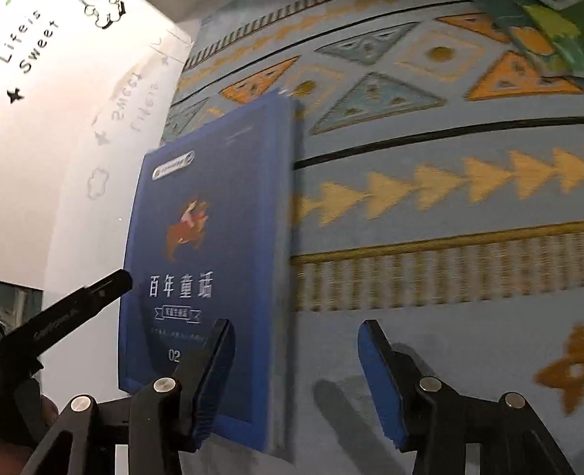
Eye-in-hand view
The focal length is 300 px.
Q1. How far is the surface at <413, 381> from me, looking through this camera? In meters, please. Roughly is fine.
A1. Around 0.07 m.

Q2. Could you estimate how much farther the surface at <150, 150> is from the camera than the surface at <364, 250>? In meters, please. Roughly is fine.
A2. Roughly 0.15 m farther from the camera.

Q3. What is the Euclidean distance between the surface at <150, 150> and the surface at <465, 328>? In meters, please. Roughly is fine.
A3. It comes to 0.34 m.

